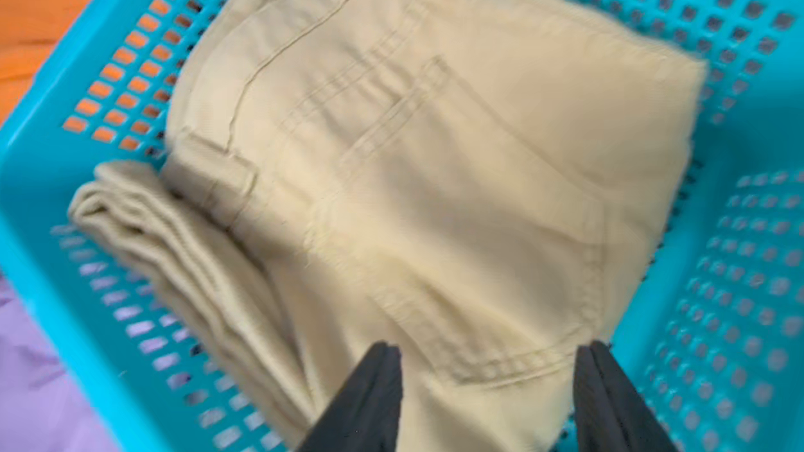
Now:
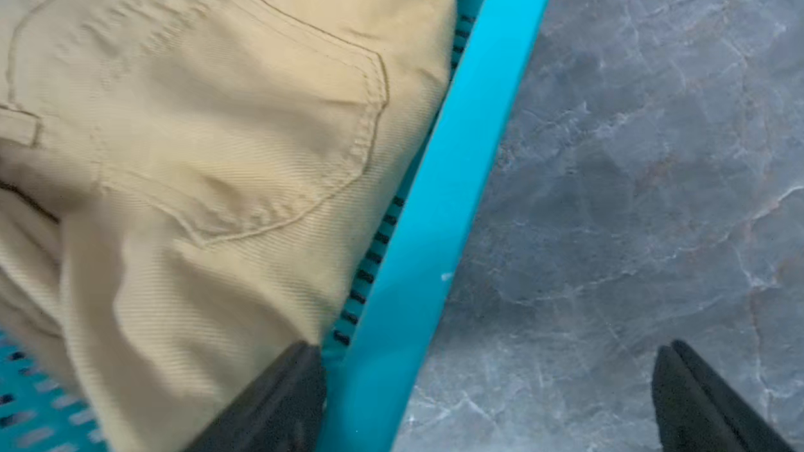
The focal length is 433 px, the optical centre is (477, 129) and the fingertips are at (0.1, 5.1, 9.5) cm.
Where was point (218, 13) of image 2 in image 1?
[431, 102]
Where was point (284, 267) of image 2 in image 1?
[526, 428]
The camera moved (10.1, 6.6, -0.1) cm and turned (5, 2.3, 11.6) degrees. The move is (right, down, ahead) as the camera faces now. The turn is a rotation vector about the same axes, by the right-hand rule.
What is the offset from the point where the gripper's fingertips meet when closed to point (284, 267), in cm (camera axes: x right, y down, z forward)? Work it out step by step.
Match in image 1: (526, 428)
Lens distortion: small
Corrected for the turn = (526, 428) rotated by (-5, -2.3, -11.6) degrees = (578, 469)
Shift in x = 578 - 284 = 294 px
Pixels from centre = 578 - 477 = 101 px
Depth = (focal length * move right - pixels from centre * move ahead) / shift = (433 * 10.1 - 101 * (-0.1)) / 294 = (4373.3 - (-10.1)) / 294 = 4383.4 / 294 = 14.9 cm
Right of the camera: about -6.7 cm
Down from the camera: about 4.4 cm
From the fingertips = (right, down, depth) - fingertips = (-6.7, 4.4, 14.9) - (0.1, 5.1, 9.5) = (-6.8, -0.7, 5.4) cm
Between the fingers? no
